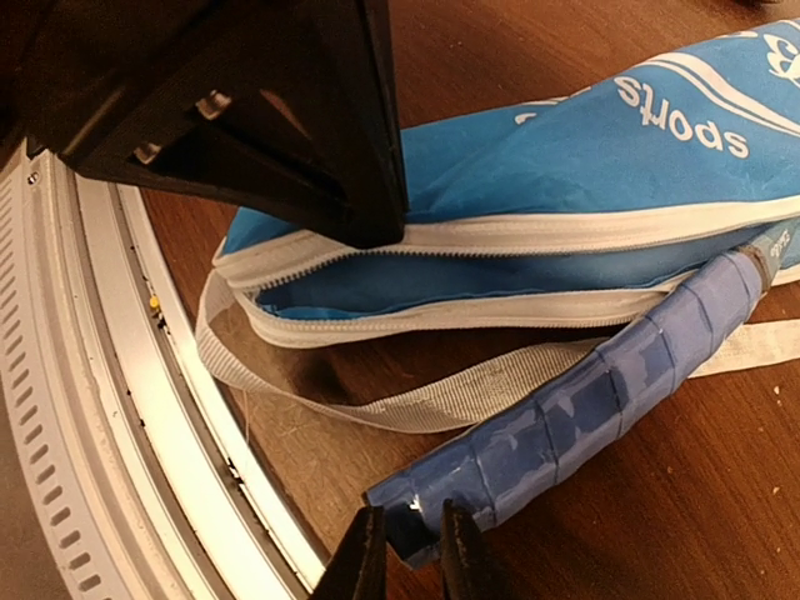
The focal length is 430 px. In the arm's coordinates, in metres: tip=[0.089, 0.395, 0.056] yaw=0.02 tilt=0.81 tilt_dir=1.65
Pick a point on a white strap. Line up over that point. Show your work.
White strap: pixel (473, 394)
Where the gripper would land: (413, 523)
Offset right in the picture ≈ 0.019 m
Offset up in the picture ≈ 0.039 m
Picture right, in the arm's axes = (cos(yaw), sin(yaw)) = (cos(0.02), sin(0.02)) = (1.000, 0.020)
Picture up, in the arm's axes = (-sin(yaw), cos(yaw)) = (-0.020, 1.000)
Move = offset right × picture right + offset up × picture up = 0.019 × (1.000, 0.020) + 0.039 × (-0.020, 1.000) = (0.018, 0.039) m
New position = tip + move = (0.089, 0.395) + (0.018, 0.039) = (0.107, 0.434) m
Distance to move = √(0.018² + 0.039²) = 0.043 m
Lined up before moving (within 0.02 m)? 0.043 ≥ 0.02, so no
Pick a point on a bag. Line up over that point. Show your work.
Bag: pixel (563, 211)
Where the gripper would land: (413, 523)
Offset right in the picture ≈ 0.045 m
Offset up in the picture ≈ 0.080 m
Picture right, in the arm's axes = (cos(yaw), sin(yaw)) = (cos(0.02), sin(0.02)) = (1.000, 0.020)
Picture up, in the arm's axes = (-sin(yaw), cos(yaw)) = (-0.020, 1.000)
Move = offset right × picture right + offset up × picture up = 0.045 × (1.000, 0.020) + 0.080 × (-0.020, 1.000) = (0.043, 0.081) m
New position = tip + move = (0.089, 0.395) + (0.043, 0.081) = (0.132, 0.476) m
Distance to move = √(0.043² + 0.081²) = 0.092 m
Lined up before moving (within 0.02 m)? 0.092 ≥ 0.02, so no
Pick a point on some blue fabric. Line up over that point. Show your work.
Blue fabric: pixel (695, 125)
Where the gripper would land: (413, 523)
Offset right in the picture ≈ 0.111 m
Offset up in the picture ≈ 0.123 m
Picture right, in the arm's axes = (cos(yaw), sin(yaw)) = (cos(0.02), sin(0.02)) = (1.000, 0.020)
Picture up, in the arm's axes = (-sin(yaw), cos(yaw)) = (-0.020, 1.000)
Move = offset right × picture right + offset up × picture up = 0.111 × (1.000, 0.020) + 0.123 × (-0.020, 1.000) = (0.109, 0.125) m
New position = tip + move = (0.089, 0.395) + (0.109, 0.125) = (0.198, 0.520) m
Distance to move = √(0.109² + 0.125²) = 0.166 m
Lined up before moving (within 0.02 m)? 0.166 ≥ 0.02, so no
